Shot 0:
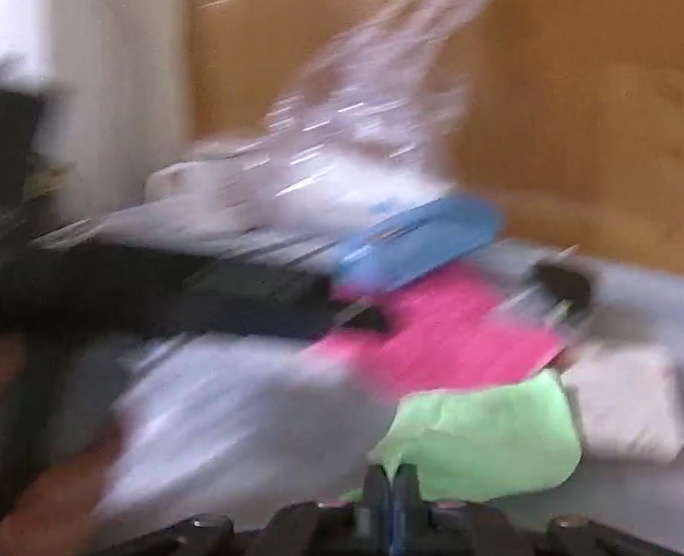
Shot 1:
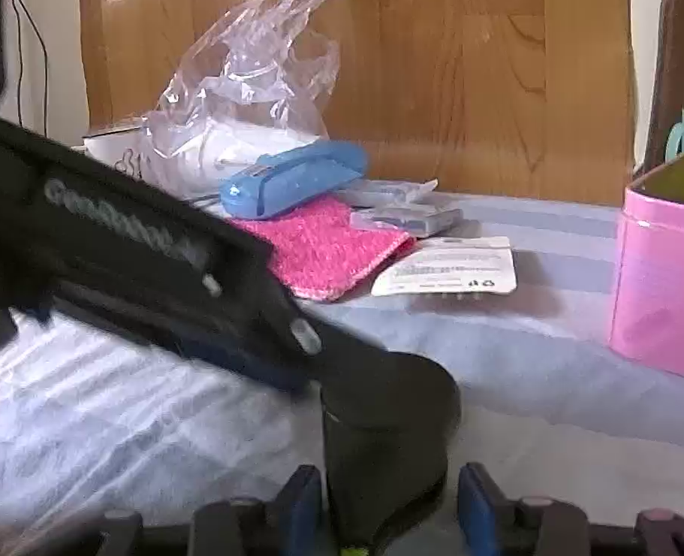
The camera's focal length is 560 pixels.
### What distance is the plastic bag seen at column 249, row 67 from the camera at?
~57.4 cm

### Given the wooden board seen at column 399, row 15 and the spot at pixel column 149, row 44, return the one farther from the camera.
The spot at pixel column 149, row 44

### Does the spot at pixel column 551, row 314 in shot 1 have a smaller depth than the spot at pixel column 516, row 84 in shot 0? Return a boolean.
True

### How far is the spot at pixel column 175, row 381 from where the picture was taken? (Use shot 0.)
~36.1 cm

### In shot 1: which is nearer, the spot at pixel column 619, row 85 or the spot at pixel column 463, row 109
The spot at pixel column 619, row 85

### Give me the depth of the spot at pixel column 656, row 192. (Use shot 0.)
~44.1 cm

